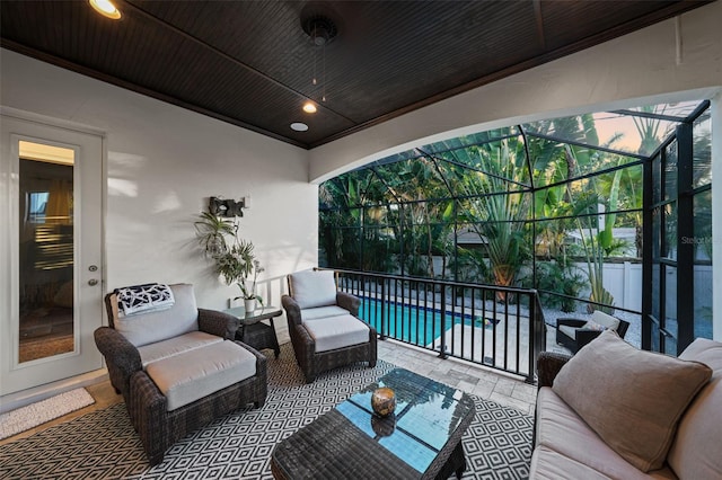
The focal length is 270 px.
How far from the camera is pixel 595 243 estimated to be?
13.5 ft

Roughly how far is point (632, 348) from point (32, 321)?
15.2ft

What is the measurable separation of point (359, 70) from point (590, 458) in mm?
3129

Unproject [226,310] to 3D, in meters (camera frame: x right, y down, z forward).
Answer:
(-1.75, 0.92, 3.47)

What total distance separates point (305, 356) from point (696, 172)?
3.73 meters

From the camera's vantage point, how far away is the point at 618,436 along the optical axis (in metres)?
1.24

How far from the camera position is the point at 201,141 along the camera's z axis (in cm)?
338

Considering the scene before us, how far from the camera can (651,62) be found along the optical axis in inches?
76.4

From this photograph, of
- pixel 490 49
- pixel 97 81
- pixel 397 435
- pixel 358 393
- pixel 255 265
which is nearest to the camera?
pixel 397 435

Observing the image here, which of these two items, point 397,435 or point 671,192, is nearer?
point 397,435

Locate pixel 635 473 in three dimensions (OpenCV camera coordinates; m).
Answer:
(1.17, 1.00, 1.13)

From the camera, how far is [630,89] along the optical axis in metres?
2.01

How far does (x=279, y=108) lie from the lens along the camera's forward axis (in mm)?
3361

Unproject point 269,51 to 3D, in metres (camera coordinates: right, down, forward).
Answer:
(-0.80, -1.64, 2.32)

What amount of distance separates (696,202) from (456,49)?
2.34 m

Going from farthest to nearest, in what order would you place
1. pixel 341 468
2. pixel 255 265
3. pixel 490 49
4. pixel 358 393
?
pixel 255 265 > pixel 490 49 > pixel 358 393 > pixel 341 468

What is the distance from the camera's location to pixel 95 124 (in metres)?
2.67

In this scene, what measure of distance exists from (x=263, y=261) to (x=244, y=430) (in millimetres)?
2317

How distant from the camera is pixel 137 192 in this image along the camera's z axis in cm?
289

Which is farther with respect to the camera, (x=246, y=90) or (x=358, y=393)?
(x=246, y=90)

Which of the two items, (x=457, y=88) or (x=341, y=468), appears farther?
(x=457, y=88)

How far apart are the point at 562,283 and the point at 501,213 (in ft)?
5.54

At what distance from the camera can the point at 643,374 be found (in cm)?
128
